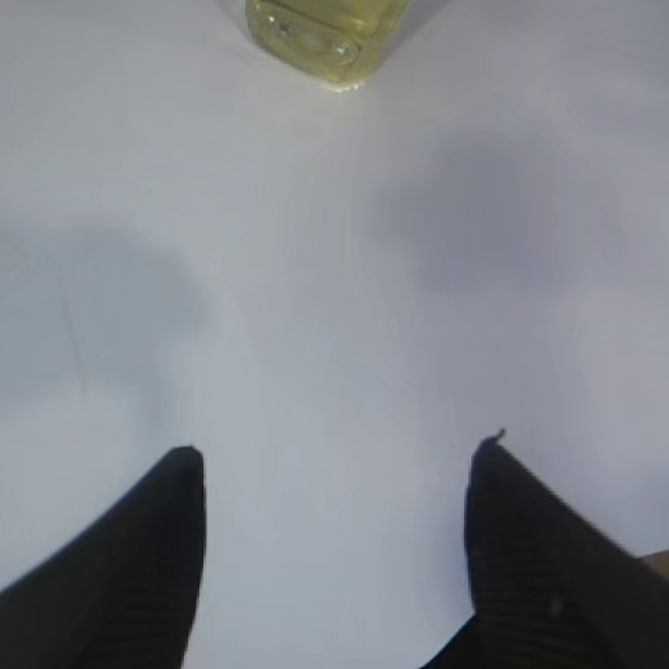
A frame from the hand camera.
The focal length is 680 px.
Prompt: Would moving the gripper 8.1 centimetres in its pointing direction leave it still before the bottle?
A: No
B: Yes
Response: B: Yes

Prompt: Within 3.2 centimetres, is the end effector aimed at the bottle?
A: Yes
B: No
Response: B: No

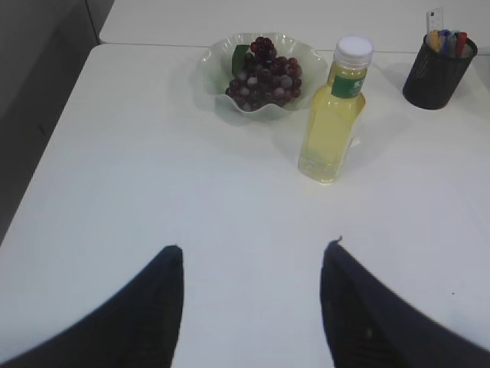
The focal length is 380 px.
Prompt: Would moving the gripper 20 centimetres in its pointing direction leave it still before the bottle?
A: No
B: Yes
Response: B: Yes

